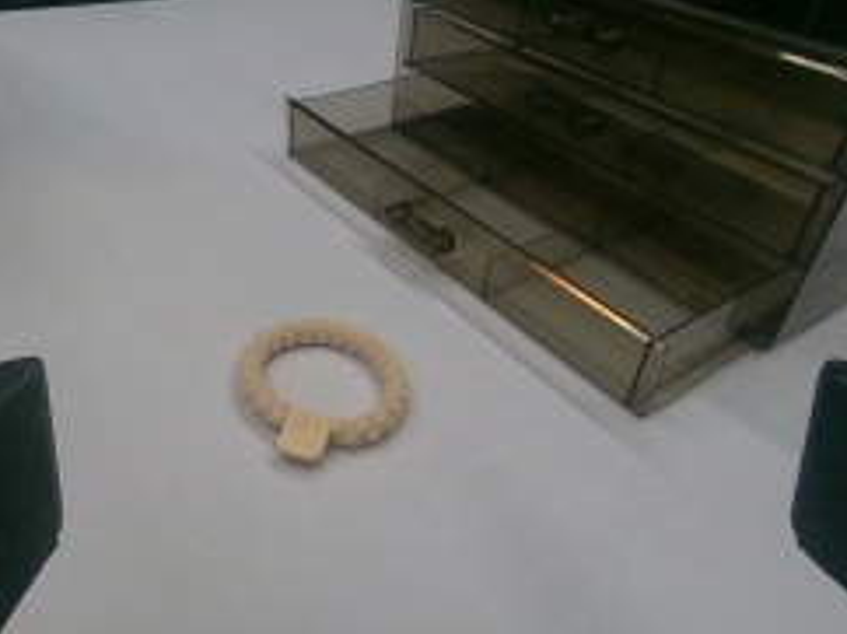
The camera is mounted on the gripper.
Along its longest axis, how long is the drawer at (638, 288)? Answer in m.
Answer:
Roughly 0.223 metres at its longest.
